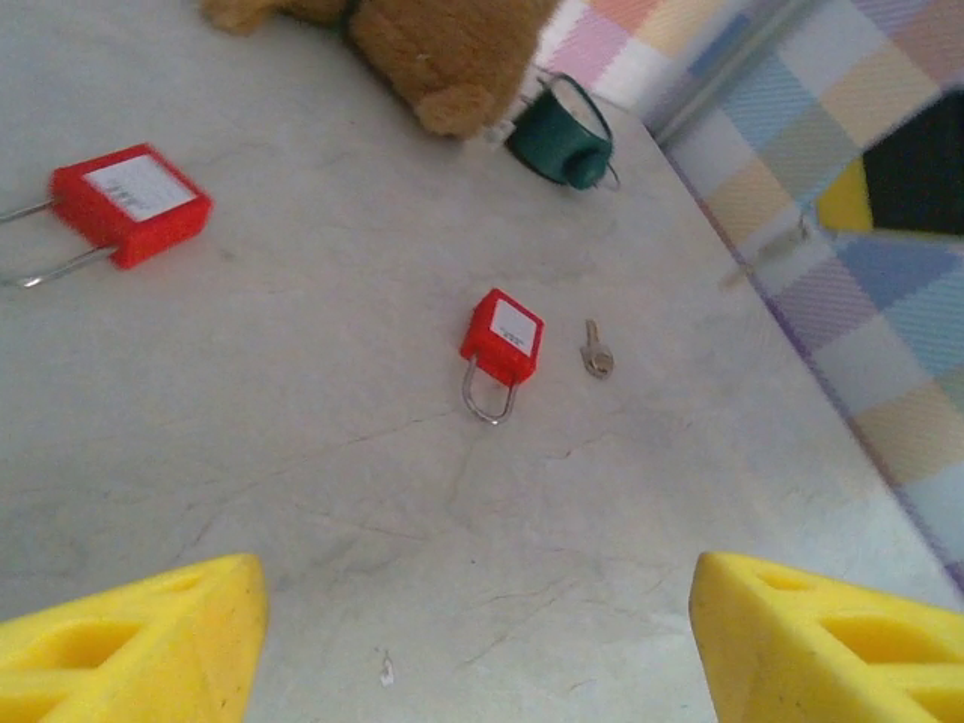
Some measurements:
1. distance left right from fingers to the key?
right: 0.085m
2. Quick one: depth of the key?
0.400m
